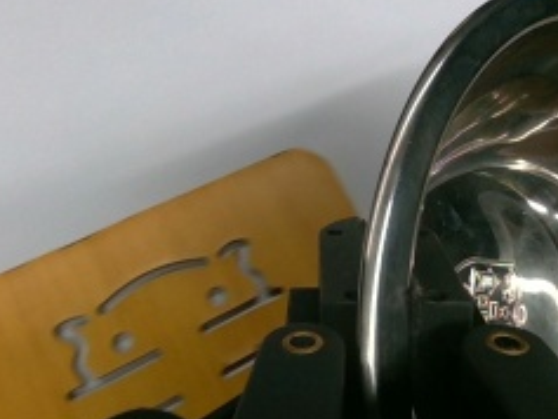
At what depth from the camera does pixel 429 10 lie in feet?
0.69

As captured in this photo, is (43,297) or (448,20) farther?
(448,20)

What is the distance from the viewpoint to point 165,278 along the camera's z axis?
0.542 feet

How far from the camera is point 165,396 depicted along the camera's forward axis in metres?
0.15

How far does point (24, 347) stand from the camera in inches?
6.19

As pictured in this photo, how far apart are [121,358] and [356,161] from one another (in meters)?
0.10

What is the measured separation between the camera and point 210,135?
0.610 ft

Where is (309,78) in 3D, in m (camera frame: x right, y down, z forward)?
(0.012, -0.050, 0.196)

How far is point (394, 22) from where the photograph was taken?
0.680 feet

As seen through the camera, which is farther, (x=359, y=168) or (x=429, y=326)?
(x=359, y=168)

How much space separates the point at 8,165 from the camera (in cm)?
17.8

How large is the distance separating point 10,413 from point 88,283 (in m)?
0.04

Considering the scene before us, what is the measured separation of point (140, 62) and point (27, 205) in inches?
2.52

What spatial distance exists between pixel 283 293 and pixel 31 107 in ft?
0.35

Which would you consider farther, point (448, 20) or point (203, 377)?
point (448, 20)

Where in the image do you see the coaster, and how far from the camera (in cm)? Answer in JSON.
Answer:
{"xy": [121, 321], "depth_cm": 16.0}

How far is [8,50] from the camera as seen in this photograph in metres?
0.19

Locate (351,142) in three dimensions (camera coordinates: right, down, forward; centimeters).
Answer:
(2.7, -2.5, 18.9)
